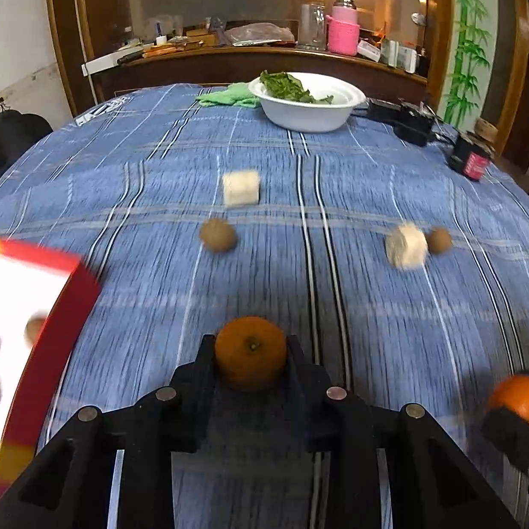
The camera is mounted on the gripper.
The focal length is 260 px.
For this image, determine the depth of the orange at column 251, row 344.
Approx. 0.098 metres.
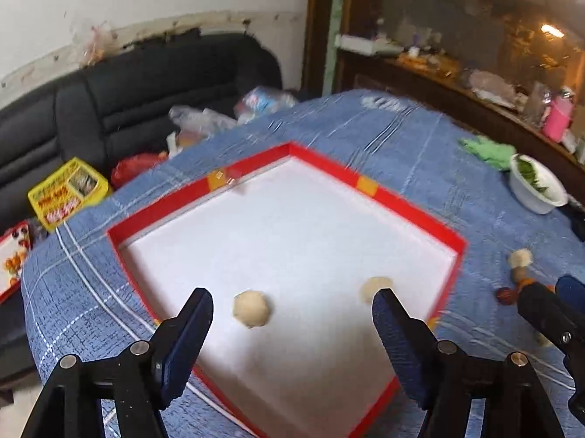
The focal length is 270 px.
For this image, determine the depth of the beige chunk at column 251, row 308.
Approx. 0.185 metres.
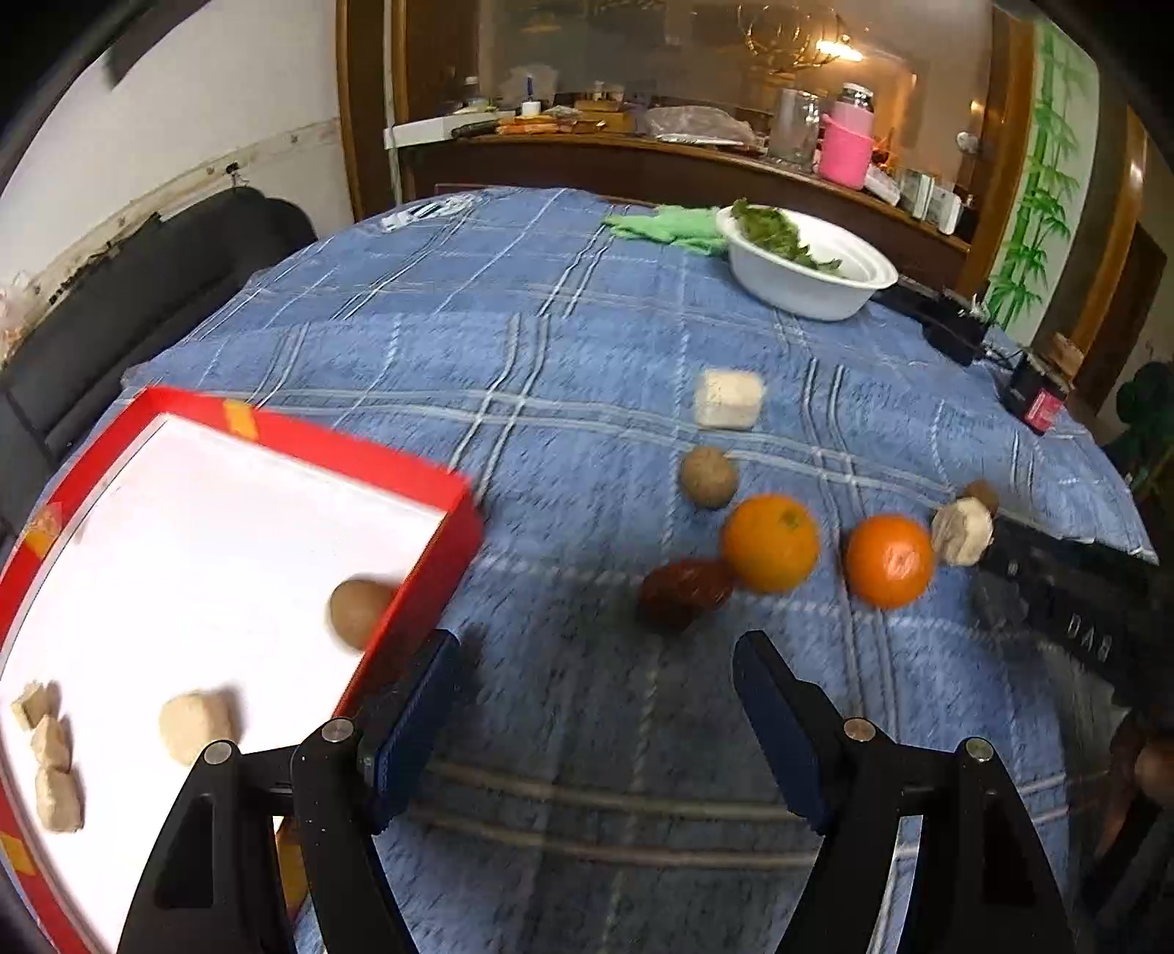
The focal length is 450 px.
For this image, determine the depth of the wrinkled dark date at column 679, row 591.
Approx. 0.129 metres.
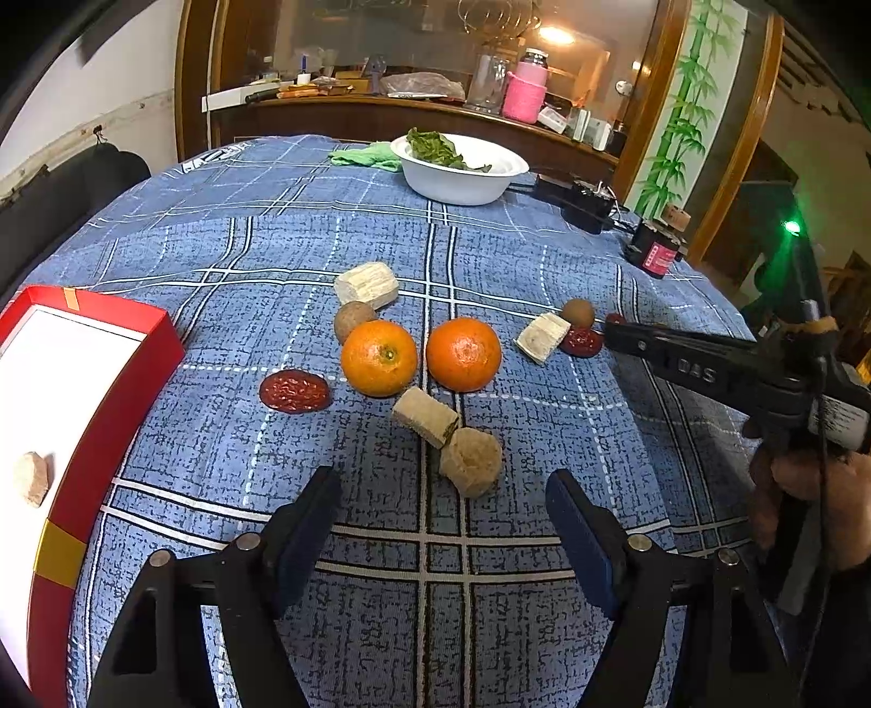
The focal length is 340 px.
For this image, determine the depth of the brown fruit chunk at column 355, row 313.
Approx. 0.155 metres.
